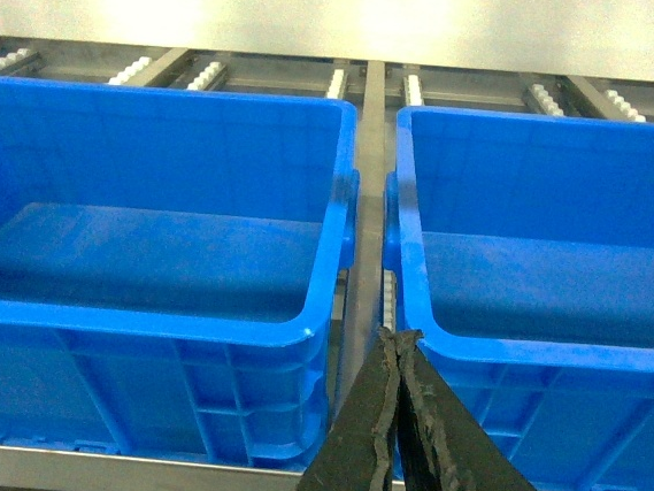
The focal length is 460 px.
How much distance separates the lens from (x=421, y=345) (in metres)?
0.23

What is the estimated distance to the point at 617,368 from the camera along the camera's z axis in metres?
0.22

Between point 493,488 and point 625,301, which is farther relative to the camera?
point 625,301

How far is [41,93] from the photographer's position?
49.7cm

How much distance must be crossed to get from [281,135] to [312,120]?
0.126 ft

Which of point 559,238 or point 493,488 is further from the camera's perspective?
point 559,238

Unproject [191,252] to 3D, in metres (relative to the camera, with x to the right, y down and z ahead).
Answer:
(-0.153, 0.008, 0.527)

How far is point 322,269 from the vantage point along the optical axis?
0.27m

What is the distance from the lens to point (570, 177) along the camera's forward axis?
1.607 feet

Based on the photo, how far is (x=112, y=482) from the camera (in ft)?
1.15

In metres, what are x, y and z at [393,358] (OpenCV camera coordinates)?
(0.013, 0.022, 0.088)

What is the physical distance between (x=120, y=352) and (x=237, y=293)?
22.7cm

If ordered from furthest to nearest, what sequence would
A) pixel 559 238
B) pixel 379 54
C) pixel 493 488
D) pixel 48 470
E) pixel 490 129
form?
pixel 379 54 → pixel 559 238 → pixel 490 129 → pixel 48 470 → pixel 493 488

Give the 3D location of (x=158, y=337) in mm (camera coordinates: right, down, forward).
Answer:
(-89, 48, 245)

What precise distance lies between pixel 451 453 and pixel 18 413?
1.131ft

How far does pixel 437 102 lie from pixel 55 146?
2.548ft

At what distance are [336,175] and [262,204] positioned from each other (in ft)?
0.66

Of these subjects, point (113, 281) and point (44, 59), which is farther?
point (44, 59)

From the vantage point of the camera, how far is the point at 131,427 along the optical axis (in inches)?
12.36

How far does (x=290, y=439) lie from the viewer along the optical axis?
1.043 feet

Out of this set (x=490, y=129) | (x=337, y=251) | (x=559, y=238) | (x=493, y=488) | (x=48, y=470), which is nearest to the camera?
(x=493, y=488)

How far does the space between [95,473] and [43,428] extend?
0.05 metres

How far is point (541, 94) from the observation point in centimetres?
96.9
